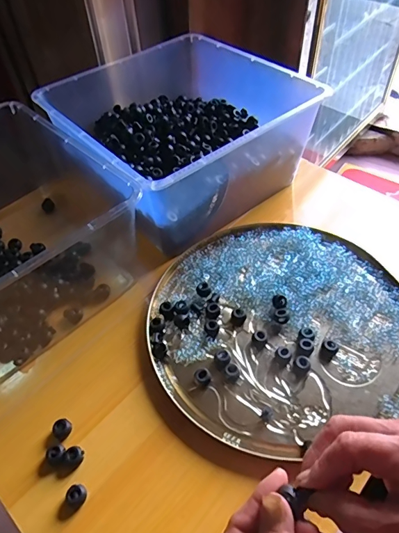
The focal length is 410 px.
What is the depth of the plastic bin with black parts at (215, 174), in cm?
60.0
